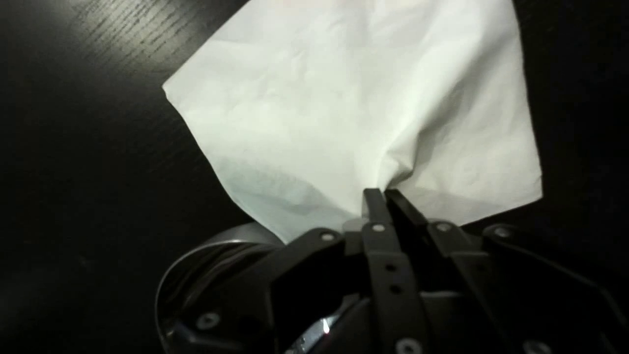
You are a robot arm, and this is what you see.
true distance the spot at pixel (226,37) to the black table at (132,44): 5.8 cm
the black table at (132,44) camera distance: 20.1 cm
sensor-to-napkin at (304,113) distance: 18.6 cm
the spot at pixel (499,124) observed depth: 17.1 cm
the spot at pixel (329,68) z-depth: 17.7 cm
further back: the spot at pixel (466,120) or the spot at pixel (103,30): the spot at pixel (103,30)
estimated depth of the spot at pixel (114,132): 22.0 cm
